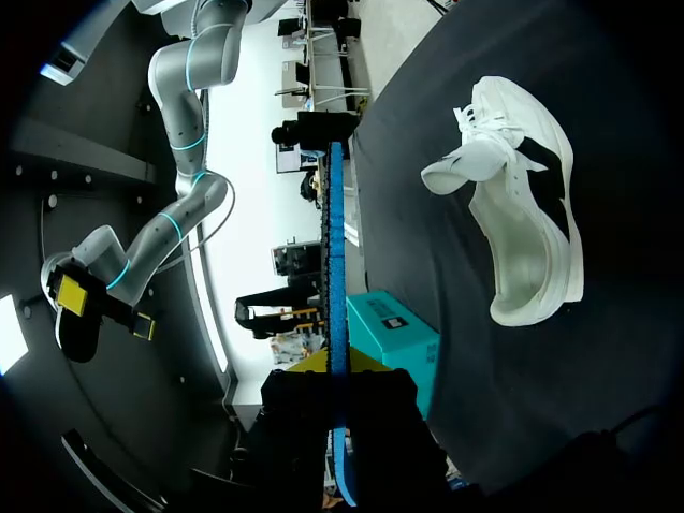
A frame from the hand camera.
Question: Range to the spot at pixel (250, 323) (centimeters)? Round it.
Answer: 228 cm

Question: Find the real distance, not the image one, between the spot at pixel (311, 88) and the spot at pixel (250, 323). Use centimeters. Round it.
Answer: 303 cm

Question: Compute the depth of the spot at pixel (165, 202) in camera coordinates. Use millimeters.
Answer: 2410 mm

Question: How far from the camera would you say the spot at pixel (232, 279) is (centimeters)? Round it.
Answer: 312 cm

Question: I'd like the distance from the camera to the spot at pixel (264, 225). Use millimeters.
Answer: 3095 mm

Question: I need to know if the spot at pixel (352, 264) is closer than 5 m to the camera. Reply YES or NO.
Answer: YES

